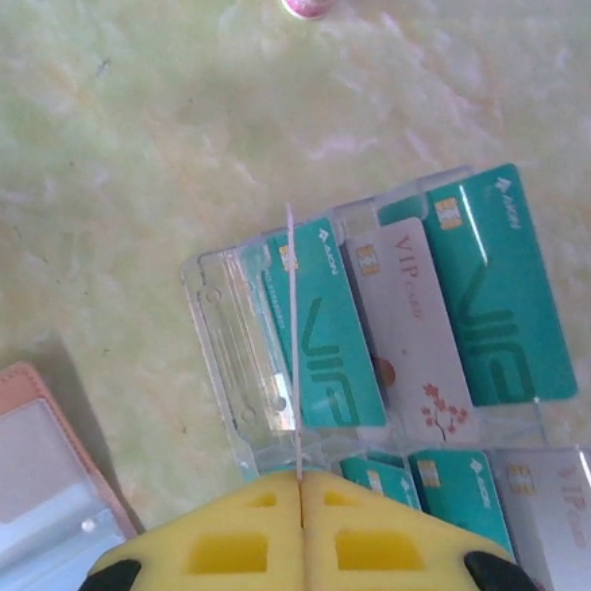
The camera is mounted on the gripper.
viewer distance to the white VIP card at <402, 311>: 8 inches
the credit card at <552, 493> distance from lens: 8 inches
the teal card at <486, 255> z-depth: 7 inches
